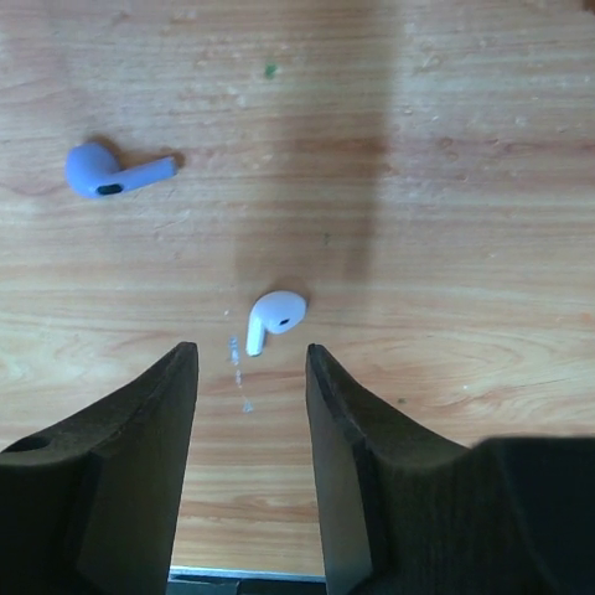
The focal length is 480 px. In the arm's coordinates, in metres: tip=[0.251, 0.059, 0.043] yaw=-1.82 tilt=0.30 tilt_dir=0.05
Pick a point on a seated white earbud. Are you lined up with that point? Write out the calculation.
Seated white earbud: pixel (279, 310)
Where the gripper would land: (260, 308)
Offset right in the picture ≈ 0.007 m
Offset up in the picture ≈ 0.000 m
Picture right, in the arm's axes = (cos(yaw), sin(yaw)) = (cos(-1.82), sin(-1.82)) = (-0.247, -0.969)
Picture up, in the arm's axes = (-sin(yaw), cos(yaw)) = (0.969, -0.247)
Move = offset right * picture right + offset up * picture up = 0.007 * (-0.247, -0.969) + 0.000 * (0.969, -0.247) = (-0.002, -0.007) m
Goal = tip + move = (0.251, 0.059) + (-0.002, -0.007) = (0.249, 0.052) m
Length of the move = sqrt((-0.002)^2 + (-0.007)^2) = 0.007 m
Lined up (within 0.02 m)? 0.007 < 0.02, so yes
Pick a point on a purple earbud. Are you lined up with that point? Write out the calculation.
Purple earbud: pixel (94, 174)
Where the gripper would land: (260, 308)
Offset right in the picture ≈ -0.049 m
Offset up in the picture ≈ 0.050 m
Picture right, in the arm's axes = (cos(yaw), sin(yaw)) = (cos(-1.82), sin(-1.82)) = (-0.247, -0.969)
Picture up, in the arm's axes = (-sin(yaw), cos(yaw)) = (0.969, -0.247)
Move = offset right * picture right + offset up * picture up = -0.049 * (-0.247, -0.969) + 0.050 * (0.969, -0.247) = (0.061, 0.035) m
Goal = tip + move = (0.251, 0.059) + (0.061, 0.035) = (0.312, 0.094) m
Length of the move = sqrt(0.061^2 + 0.035^2) = 0.070 m
Lined up (within 0.02 m)? 0.070 >= 0.02, so no
